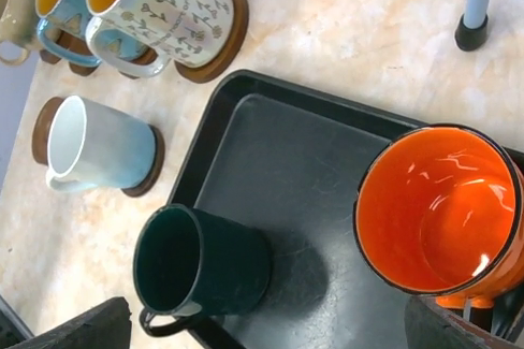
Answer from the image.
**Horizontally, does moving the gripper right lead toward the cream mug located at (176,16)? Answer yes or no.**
No.

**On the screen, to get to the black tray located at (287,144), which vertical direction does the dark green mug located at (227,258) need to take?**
up

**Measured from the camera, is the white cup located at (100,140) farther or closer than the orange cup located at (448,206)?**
farther

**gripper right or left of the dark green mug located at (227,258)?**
right

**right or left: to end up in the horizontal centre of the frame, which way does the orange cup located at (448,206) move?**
left

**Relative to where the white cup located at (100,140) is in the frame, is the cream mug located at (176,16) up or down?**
up

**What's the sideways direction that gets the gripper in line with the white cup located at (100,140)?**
left

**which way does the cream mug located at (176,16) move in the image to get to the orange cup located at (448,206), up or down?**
down

